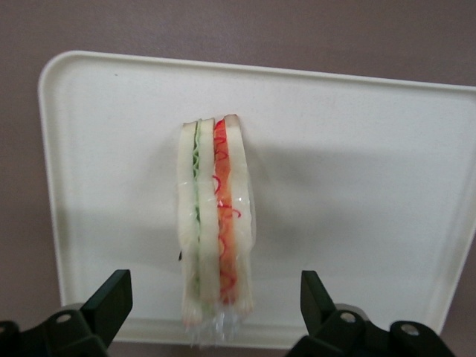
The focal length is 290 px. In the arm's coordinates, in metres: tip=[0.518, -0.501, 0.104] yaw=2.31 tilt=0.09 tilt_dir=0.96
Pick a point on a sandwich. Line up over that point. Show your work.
Sandwich: at (216, 224)
Where the gripper would land: (219, 264)
Error right in the image ≈ -0.002 m
Error up in the image ≈ 0.020 m
Image right, in the arm's axes = (cos(yaw), sin(yaw)) = (cos(2.31), sin(2.31)) = (-0.674, 0.739)
Image up, in the arm's axes = (-sin(yaw), cos(yaw)) = (-0.739, -0.674)
Move = error right · image right + error up · image up = -0.002 · (-0.674, 0.739) + 0.020 · (-0.739, -0.674) = (-0.013, -0.015) m
Goal = tip + move = (0.518, -0.501) + (-0.013, -0.015) = (0.505, -0.516) m
Length of the move = √((-0.013)² + (-0.015)²) = 0.01985 m
Lined up to begin with (within 0.02 m)? 0.01985 < 0.02, so yes
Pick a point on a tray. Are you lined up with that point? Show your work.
Tray: at (357, 187)
Where the gripper would land: (219, 264)
Error right in the image ≈ 0.120 m
Error up in the image ≈ 0.022 m
Image right, in the arm's axes = (cos(yaw), sin(yaw)) = (cos(2.31), sin(2.31)) = (-0.674, 0.739)
Image up, in the arm's axes = (-sin(yaw), cos(yaw)) = (-0.739, -0.674)
Move = error right · image right + error up · image up = 0.120 · (-0.674, 0.739) + 0.022 · (-0.739, -0.674) = (-0.097, 0.074) m
Goal = tip + move = (0.518, -0.501) + (-0.097, 0.074) = (0.421, -0.427) m
Length of the move = √((-0.097)² + 0.074²) = 0.122 m
Lined up (within 0.02 m)? 0.122 ≥ 0.02, so no
